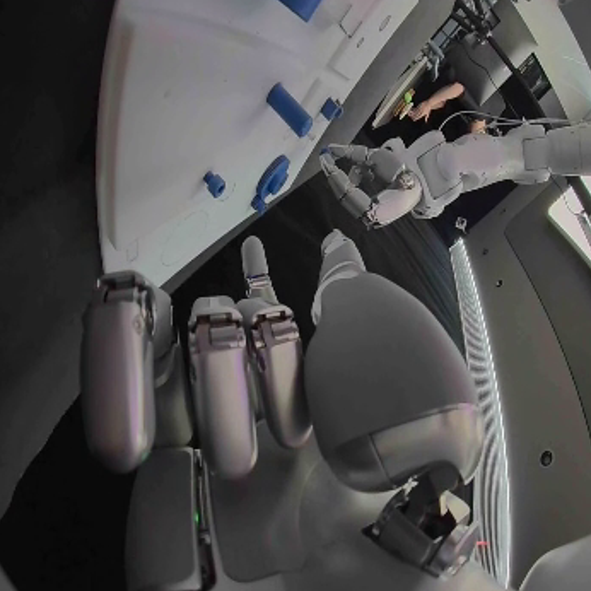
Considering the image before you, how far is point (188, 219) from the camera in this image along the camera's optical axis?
20.7 centimetres

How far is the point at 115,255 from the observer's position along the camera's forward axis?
0.14 metres

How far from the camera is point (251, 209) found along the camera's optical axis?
35.7cm

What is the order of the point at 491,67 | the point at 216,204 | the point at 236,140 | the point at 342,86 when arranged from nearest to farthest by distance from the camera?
1. the point at 236,140
2. the point at 216,204
3. the point at 342,86
4. the point at 491,67

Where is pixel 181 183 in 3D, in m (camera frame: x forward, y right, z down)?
(0.140, -0.079, -0.060)

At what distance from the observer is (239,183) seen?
0.25 meters

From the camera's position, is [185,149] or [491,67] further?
[491,67]

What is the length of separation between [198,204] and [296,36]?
0.15 metres

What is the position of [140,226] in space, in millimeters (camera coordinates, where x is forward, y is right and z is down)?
(127, -100, -33)

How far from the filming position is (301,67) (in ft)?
0.51

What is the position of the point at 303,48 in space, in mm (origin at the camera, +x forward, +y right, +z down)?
(152, 2, -170)

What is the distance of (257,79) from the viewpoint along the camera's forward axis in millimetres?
126

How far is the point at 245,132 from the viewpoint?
6.49 inches

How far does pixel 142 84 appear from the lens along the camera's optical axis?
0.222ft

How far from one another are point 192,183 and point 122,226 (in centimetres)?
5.8

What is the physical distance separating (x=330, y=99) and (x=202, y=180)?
0.694 ft

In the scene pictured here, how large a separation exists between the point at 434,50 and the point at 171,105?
6.085 ft

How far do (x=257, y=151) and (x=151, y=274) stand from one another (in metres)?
0.15

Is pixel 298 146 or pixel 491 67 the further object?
pixel 491 67

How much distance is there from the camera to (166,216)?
147 mm

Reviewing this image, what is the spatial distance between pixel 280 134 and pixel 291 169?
0.506 feet

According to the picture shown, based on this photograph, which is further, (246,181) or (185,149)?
(246,181)

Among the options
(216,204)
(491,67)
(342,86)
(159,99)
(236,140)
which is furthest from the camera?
(491,67)
